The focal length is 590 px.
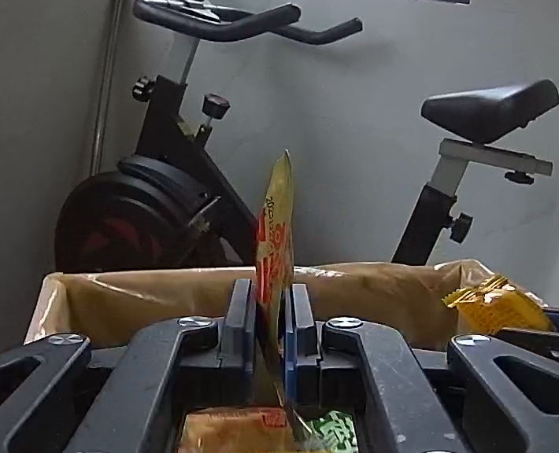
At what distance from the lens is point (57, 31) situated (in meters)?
1.308

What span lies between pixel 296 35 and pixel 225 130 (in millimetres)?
327

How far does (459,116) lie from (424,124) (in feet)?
1.039

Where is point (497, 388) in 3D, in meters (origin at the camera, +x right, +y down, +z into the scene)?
(0.032, 0.024, 0.080)

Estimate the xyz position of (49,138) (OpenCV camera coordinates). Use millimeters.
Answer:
(-571, -210, 1373)

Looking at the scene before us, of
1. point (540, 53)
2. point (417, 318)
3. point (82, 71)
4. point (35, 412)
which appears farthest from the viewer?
point (82, 71)

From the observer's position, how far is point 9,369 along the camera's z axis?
0.086m

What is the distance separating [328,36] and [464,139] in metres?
0.425

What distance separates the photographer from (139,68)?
1.481 meters

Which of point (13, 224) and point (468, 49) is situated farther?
point (13, 224)

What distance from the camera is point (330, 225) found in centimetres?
140.0

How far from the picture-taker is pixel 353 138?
1.322m

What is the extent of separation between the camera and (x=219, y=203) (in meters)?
1.189

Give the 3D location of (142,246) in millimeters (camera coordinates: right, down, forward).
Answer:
(-298, 47, 1261)

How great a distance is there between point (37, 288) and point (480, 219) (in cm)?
110.5

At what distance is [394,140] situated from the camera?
128.4 centimetres

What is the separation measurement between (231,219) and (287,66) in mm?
411

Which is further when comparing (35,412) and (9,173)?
(9,173)

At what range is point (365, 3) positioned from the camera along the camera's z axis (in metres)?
1.239

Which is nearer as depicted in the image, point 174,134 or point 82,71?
point 174,134

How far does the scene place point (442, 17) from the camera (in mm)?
1180

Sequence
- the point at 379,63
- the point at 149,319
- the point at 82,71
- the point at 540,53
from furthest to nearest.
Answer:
1. the point at 82,71
2. the point at 379,63
3. the point at 540,53
4. the point at 149,319

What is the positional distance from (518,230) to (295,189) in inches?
20.98
